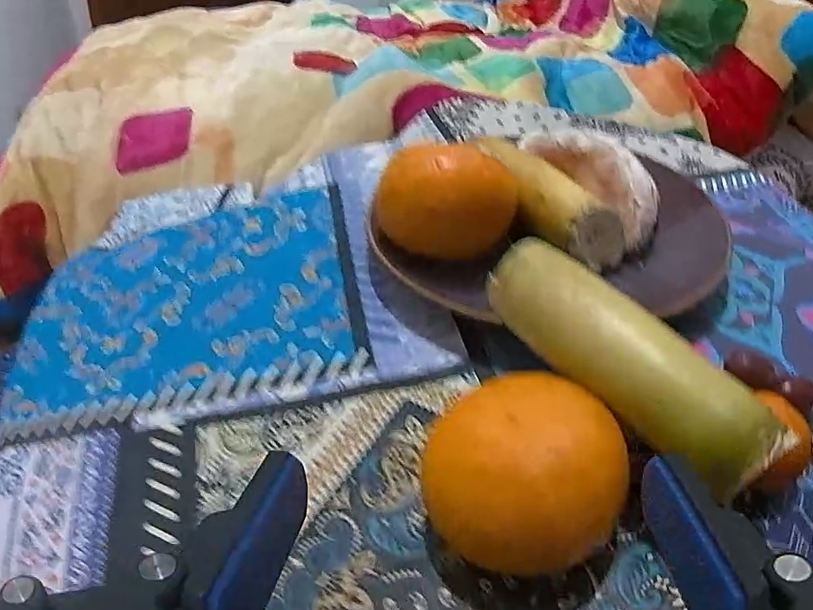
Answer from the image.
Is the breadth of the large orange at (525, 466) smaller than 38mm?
No.

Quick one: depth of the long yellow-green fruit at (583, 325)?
166mm.

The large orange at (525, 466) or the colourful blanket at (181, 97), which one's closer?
The large orange.

